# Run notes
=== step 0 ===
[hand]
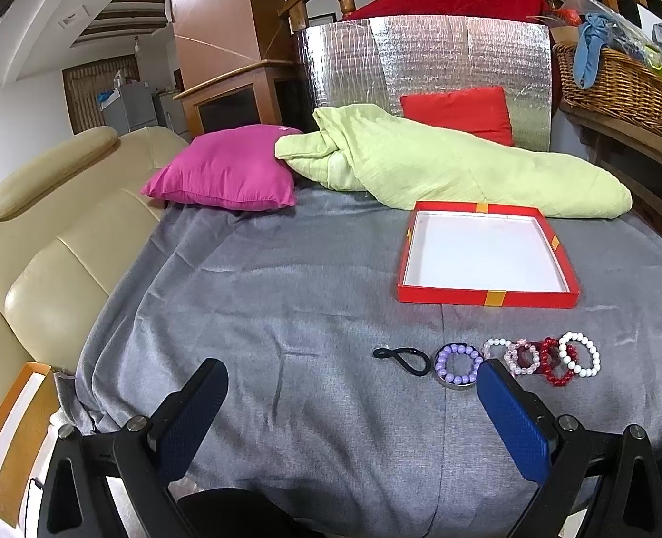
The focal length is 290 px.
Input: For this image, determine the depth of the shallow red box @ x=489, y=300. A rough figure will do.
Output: 34 cm.
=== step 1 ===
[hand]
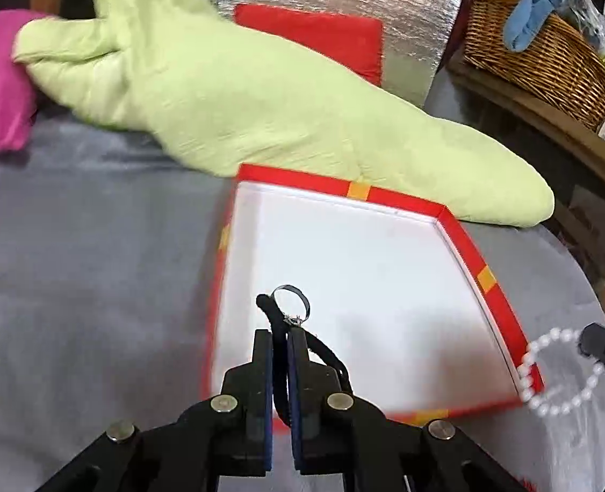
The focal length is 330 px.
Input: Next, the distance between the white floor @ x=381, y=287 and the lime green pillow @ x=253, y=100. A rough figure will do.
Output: 24 cm.
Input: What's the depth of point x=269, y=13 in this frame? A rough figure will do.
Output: 71 cm.
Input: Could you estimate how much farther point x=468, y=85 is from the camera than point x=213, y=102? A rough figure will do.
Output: 52 cm.
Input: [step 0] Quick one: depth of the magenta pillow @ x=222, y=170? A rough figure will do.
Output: 65 cm.
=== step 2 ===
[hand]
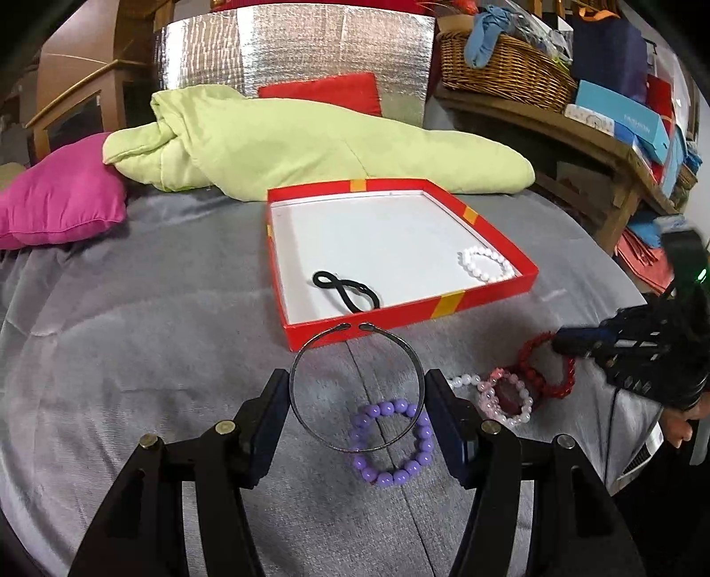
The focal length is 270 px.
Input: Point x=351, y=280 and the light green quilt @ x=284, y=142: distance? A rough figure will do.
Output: 27 cm.
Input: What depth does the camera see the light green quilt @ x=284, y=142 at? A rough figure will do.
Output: 36 cm.
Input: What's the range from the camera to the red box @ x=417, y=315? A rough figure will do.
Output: 22 cm.
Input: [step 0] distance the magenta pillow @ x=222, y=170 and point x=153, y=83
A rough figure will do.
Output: 488 cm.
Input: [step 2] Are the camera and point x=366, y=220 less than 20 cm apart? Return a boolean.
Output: False
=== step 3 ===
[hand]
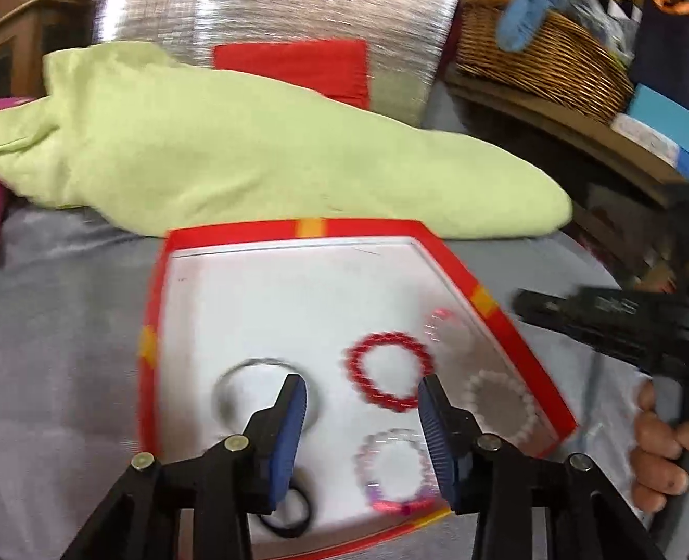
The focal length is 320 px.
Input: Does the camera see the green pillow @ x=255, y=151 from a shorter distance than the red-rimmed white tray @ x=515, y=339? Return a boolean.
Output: False
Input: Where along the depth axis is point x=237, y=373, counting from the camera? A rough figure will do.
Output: 19 cm.
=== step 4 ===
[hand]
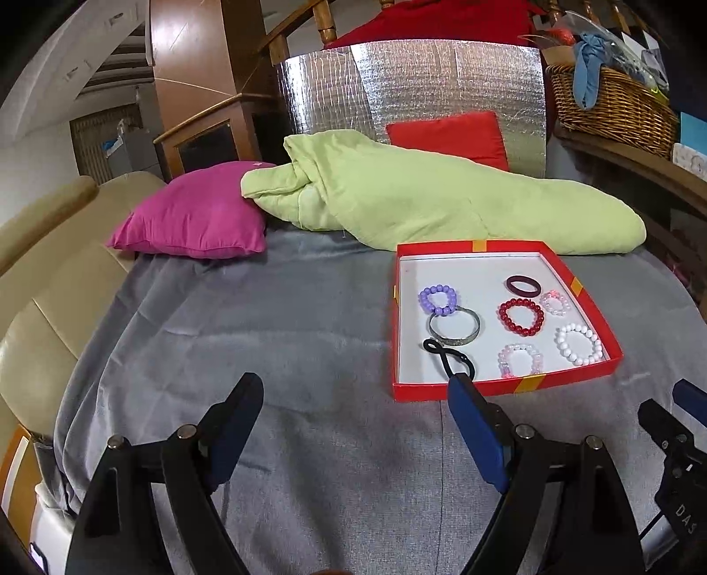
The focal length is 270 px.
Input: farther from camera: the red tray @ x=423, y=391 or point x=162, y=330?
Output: Point x=162, y=330.
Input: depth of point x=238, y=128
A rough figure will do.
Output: 72 cm.
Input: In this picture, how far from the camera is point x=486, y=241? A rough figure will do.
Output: 40 cm.
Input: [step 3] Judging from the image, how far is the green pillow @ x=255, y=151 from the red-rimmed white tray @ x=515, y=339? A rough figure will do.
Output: 29 cm.
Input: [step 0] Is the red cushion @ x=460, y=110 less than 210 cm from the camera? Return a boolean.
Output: True
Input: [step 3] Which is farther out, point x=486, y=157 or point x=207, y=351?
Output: Point x=486, y=157.
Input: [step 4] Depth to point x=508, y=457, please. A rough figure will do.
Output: 6 cm.
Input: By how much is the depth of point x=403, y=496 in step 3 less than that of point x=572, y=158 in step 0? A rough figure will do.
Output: 36 cm.
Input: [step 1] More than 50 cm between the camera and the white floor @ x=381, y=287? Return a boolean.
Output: False
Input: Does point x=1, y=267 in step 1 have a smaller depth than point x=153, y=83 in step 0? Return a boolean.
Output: True
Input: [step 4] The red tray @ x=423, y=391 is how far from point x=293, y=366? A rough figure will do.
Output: 15 cm.
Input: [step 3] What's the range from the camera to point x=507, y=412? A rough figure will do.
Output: 20 cm.
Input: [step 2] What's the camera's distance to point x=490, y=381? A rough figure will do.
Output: 18 cm.
